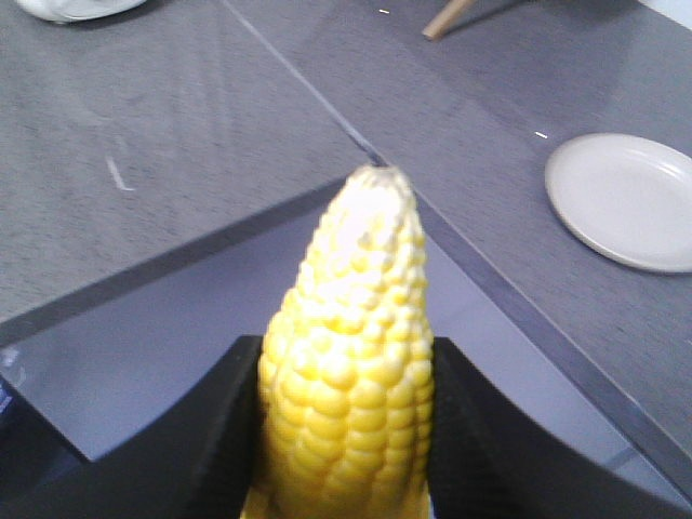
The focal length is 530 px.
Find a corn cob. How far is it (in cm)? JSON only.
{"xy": [347, 368], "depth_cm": 9.5}
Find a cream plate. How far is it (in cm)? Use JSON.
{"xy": [619, 188], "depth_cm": 64.6}
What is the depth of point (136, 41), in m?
0.799
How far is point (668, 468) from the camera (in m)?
0.492
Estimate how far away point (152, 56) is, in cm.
77.8
